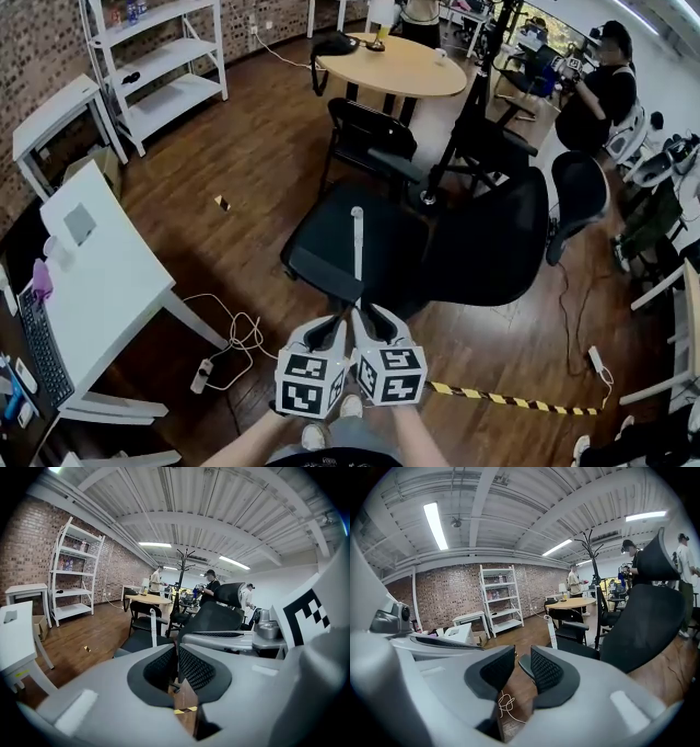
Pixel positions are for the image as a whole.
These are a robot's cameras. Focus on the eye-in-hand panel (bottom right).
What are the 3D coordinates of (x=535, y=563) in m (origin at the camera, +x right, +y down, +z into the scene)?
(0.572, -1.881, 3.561)

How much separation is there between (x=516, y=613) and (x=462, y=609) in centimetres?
182.9

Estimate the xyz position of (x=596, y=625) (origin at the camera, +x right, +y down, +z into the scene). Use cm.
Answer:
(187.1, 53.3, 169.1)

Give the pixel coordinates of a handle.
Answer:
[552, 630]

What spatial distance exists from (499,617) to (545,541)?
10.758 feet

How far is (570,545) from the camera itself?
259.5 cm

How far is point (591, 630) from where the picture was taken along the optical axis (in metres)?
1.562

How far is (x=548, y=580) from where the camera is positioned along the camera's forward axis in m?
4.011

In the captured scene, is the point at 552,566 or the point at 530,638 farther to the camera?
the point at 552,566

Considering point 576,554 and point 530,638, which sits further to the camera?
point 576,554

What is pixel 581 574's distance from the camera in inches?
166.72

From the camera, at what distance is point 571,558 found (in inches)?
162.20

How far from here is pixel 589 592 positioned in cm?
427.2

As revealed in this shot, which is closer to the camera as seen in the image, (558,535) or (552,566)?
(558,535)

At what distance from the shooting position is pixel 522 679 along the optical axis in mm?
820

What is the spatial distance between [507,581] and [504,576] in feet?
0.780

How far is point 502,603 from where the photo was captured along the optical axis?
278.2 centimetres

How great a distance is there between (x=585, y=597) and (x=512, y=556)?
2.716m
